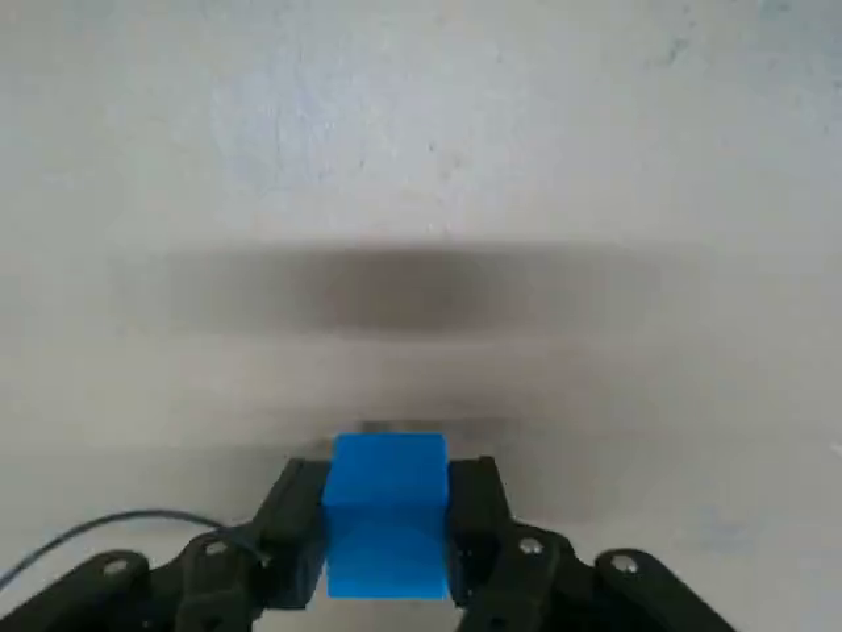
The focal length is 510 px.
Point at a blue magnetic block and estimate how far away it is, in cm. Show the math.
Pixel: (384, 515)
Endpoints: (385, 433), (385, 598)
Span in the image = 598 - 433 = 165 px
Physical span: about 4.3 cm
Depth = focal length * physical span / span in the image = 510 * 4.3 / 165 = 13.3 cm
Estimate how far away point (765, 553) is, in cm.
20.1
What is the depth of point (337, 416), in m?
0.185
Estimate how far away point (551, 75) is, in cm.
16.2
